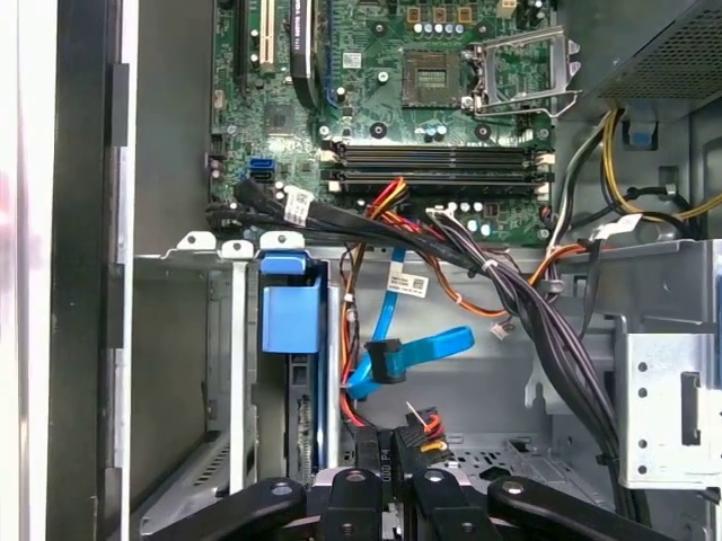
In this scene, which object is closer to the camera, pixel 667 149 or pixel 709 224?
pixel 709 224

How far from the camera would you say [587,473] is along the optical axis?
269mm

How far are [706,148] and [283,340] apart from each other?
0.34m

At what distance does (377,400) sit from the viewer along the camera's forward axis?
1.091 feet

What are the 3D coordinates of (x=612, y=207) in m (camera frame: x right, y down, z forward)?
(0.184, -0.049, 0.322)

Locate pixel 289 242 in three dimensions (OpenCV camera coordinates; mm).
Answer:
(-27, -13, 176)

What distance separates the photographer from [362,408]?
33.2 cm

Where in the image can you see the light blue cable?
[434, 344]

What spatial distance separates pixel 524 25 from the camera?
31.8 centimetres

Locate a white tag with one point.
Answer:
(298, 205)

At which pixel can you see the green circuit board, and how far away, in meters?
(372,112), 0.320 meters

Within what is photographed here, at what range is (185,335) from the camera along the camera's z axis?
0.28 meters

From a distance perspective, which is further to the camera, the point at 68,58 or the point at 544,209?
the point at 544,209

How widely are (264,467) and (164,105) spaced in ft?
0.62

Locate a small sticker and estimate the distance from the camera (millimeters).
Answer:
(354, 60), 321 millimeters

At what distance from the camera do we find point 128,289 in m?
0.17

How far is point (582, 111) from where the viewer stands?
312mm

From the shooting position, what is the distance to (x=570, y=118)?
0.33 m

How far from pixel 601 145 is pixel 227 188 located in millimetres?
271

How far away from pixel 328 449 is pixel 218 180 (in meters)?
0.21
